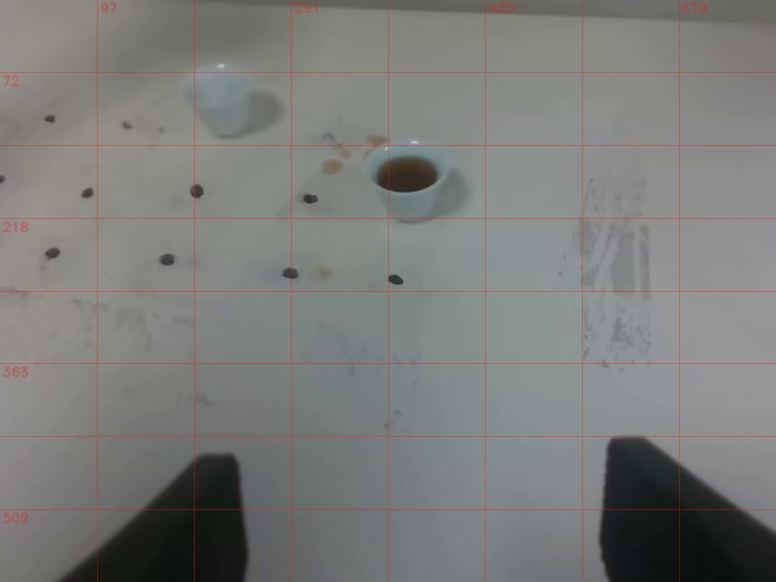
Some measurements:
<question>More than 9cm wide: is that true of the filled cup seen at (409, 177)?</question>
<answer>no</answer>
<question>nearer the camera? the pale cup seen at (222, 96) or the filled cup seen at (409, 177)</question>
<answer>The filled cup is nearer the lens.</answer>
